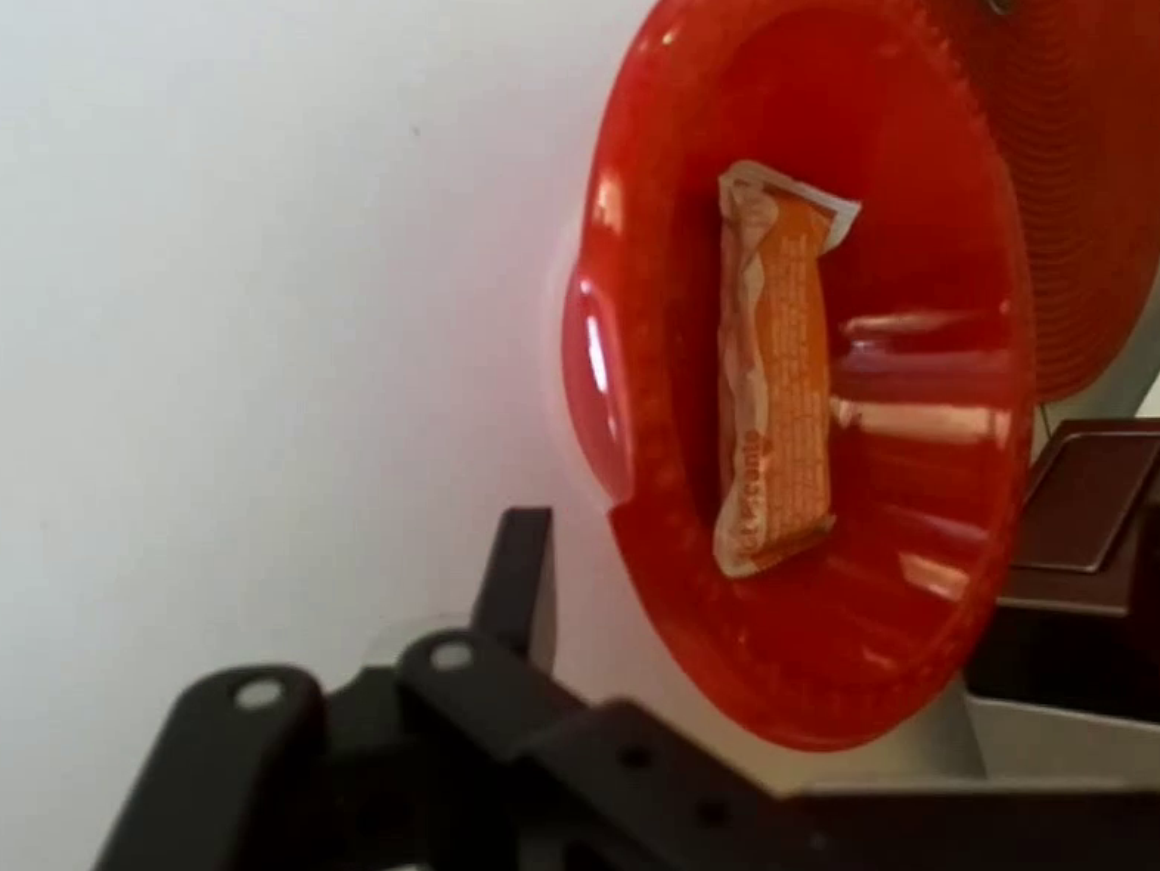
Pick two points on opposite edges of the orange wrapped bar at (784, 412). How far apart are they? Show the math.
Actual size ≈ 8.5 cm
Edges: (782, 559), (789, 177)
Size in the image = √((789 − 782)² + (559 − 177)²) = 382 px
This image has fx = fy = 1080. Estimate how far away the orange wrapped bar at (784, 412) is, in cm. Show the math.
Depth = focal length × actual size / size in the image = 1080 × 8.5 / 382 = 24.0 cm
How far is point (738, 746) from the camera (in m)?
0.241
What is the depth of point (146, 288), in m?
0.151
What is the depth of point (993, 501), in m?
0.243
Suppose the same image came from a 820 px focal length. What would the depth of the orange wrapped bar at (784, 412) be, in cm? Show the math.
Depth = focal length × actual size / size in the image = 820 × 8.5 / 382 = 18.2 cm
